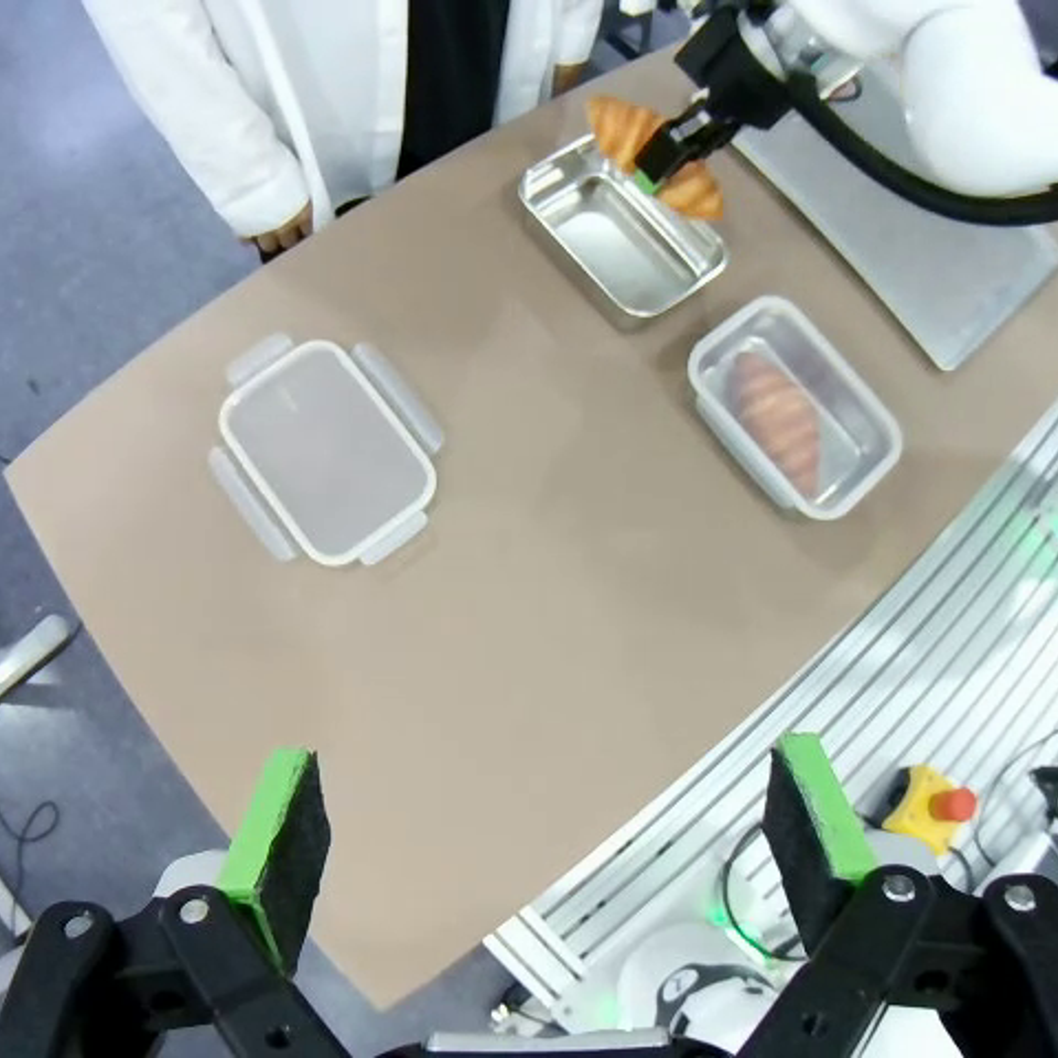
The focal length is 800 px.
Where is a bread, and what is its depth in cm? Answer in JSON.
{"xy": [774, 406], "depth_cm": 70.3}
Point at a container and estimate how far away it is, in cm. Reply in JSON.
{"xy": [858, 439], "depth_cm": 70.2}
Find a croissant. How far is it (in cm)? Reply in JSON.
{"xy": [622, 126], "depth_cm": 58.2}
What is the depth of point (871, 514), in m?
0.71
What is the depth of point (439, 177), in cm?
73.2
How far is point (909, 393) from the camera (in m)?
0.75
